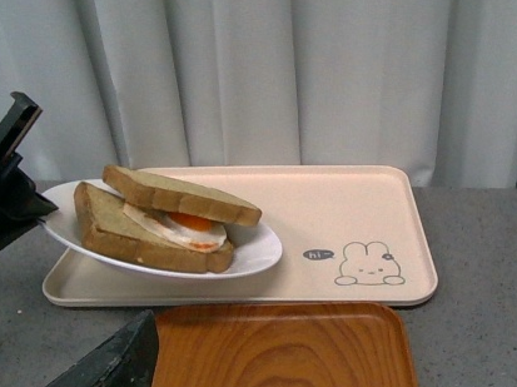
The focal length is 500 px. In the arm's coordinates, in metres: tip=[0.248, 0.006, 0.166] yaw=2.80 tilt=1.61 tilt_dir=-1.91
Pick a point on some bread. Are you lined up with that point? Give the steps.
Bread: at (152, 192)
Where the gripper would land if lowered vertically: below the picture
Offset right in the picture ≈ -0.154 m
Offset up in the picture ≈ 0.313 m
Picture right, in the arm's axes = (cos(yaw), sin(yaw)) = (cos(2.80), sin(2.80)) = (-0.942, 0.335)
Picture up, in the arm's axes = (-sin(yaw), cos(yaw)) = (-0.335, -0.942)
Move = offset right * picture right + offset up * picture up = -0.154 * (-0.942, 0.335) + 0.313 * (-0.335, -0.942) = (0.040, -0.346) m
New position = tip + move = (0.248, 0.006) + (0.040, -0.346) = (0.288, -0.340) m
Length of the move = sqrt(0.040^2 + (-0.346)^2) = 0.348 m
Lined up (within 0.02 m)? 0.348 >= 0.02, so no
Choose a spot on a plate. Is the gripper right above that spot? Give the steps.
Plate: at (257, 252)
Where the gripper would land if lowered vertically: below the picture
Offset right in the picture ≈ -0.072 m
Offset up in the picture ≈ 0.345 m
Picture right, in the arm's axes = (cos(yaw), sin(yaw)) = (cos(2.80), sin(2.80)) = (-0.942, 0.335)
Picture up, in the arm's axes = (-sin(yaw), cos(yaw)) = (-0.335, -0.942)
Move = offset right * picture right + offset up * picture up = -0.072 * (-0.942, 0.335) + 0.345 * (-0.335, -0.942) = (-0.048, -0.349) m
New position = tip + move = (0.248, 0.006) + (-0.048, -0.349) = (0.200, -0.343) m
Length of the move = sqrt((-0.048)^2 + (-0.349)^2) = 0.352 m
Lined up (within 0.02 m)? 0.352 >= 0.02, so no
